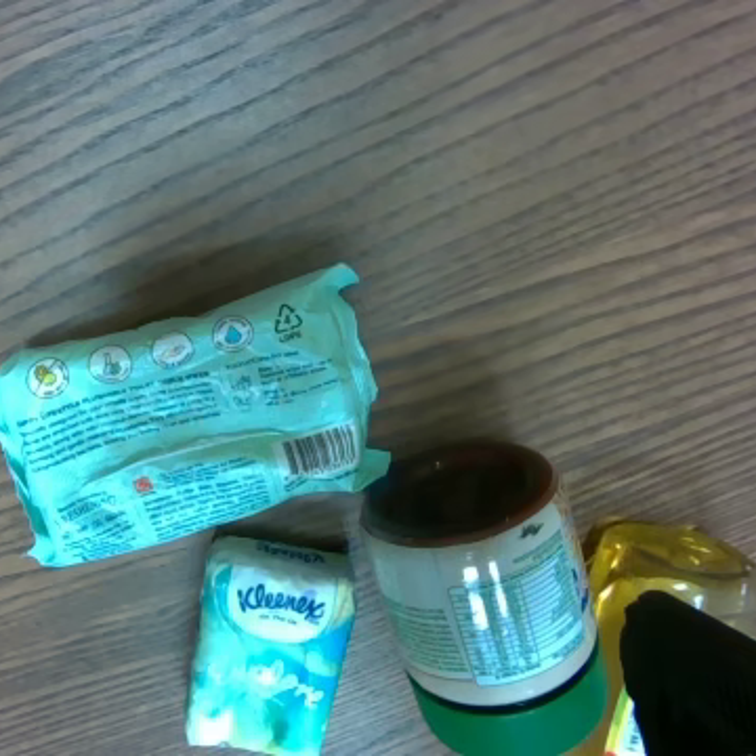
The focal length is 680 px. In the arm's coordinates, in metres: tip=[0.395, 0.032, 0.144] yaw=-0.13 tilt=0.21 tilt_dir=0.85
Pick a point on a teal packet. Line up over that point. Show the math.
Teal packet: pixel (183, 439)
Where the gripper would land: (254, 384)
Offset right in the image ≈ -0.023 m
Offset up in the image ≈ -0.018 m
Image right, in the arm's axes = (cos(yaw), sin(yaw)) = (cos(-0.13), sin(-0.13)) = (0.992, -0.130)
Image up, in the arm's axes = (-sin(yaw), cos(yaw)) = (0.130, 0.992)
Move = offset right × image right + offset up × image up = -0.023 × (0.992, -0.130) + (-0.018) × (0.130, 0.992) = (-0.025, -0.015) m
New position = tip + move = (0.395, 0.032) + (-0.025, -0.015) = (0.370, 0.017) m
Distance to move = √((-0.025)² + (-0.015)²) = 0.029 m
Lined up to begin with (within 0.02 m)? 0.029 ≥ 0.02, so no
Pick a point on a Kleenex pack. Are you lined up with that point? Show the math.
Kleenex pack: pixel (271, 670)
Where the gripper would land: (254, 384)
Offset right in the image ≈ 0.004 m
Offset up in the image ≈ -0.103 m
Image right, in the arm's axes = (cos(yaw), sin(yaw)) = (cos(-0.13), sin(-0.13)) = (0.992, -0.130)
Image up, in the arm's axes = (-sin(yaw), cos(yaw)) = (0.130, 0.992)
Move = offset right × image right + offset up × image up = 0.004 × (0.992, -0.130) + (-0.103) × (0.130, 0.992) = (-0.009, -0.103) m
New position = tip + move = (0.395, 0.032) + (-0.009, -0.103) = (0.386, -0.071) m
Distance to move = √((-0.009)² + (-0.103)²) = 0.103 m
Lined up (within 0.02 m)? 0.103 ≥ 0.02, so no
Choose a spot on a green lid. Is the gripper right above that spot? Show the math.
Green lid: pixel (515, 721)
Where the gripper would land: (254, 384)
Offset right in the image ≈ 0.076 m
Offset up in the image ≈ -0.097 m
Image right, in the arm's axes = (cos(yaw), sin(yaw)) = (cos(-0.13), sin(-0.13)) = (0.992, -0.130)
Image up, in the arm's axes = (-sin(yaw), cos(yaw)) = (0.130, 0.992)
Move = offset right × image right + offset up × image up = 0.076 × (0.992, -0.130) + (-0.097) × (0.130, 0.992) = (0.063, -0.106) m
New position = tip + move = (0.395, 0.032) + (0.063, -0.106) = (0.458, -0.074) m
Distance to move = √(0.063² + (-0.106)²) = 0.123 m
Lined up (within 0.02 m)? 0.123 ≥ 0.02, so no
